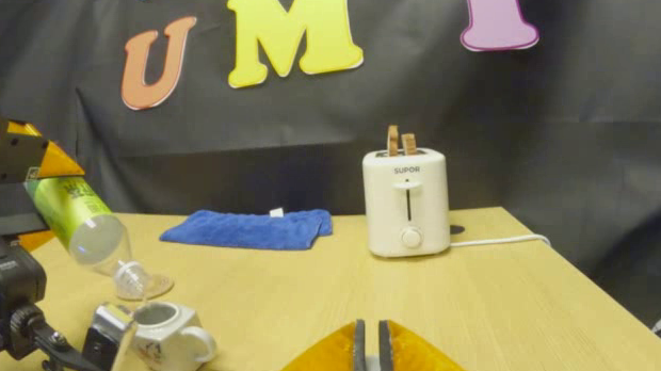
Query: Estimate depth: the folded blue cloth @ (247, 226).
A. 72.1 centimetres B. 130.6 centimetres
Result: A
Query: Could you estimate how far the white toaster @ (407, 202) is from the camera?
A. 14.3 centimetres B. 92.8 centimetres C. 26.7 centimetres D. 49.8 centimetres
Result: D
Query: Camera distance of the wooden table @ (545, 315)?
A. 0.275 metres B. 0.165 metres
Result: A
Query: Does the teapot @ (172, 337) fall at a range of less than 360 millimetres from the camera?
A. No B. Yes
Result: B
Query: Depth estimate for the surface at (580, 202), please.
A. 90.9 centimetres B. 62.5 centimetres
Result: B
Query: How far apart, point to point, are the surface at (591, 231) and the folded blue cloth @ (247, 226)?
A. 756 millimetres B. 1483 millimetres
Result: A
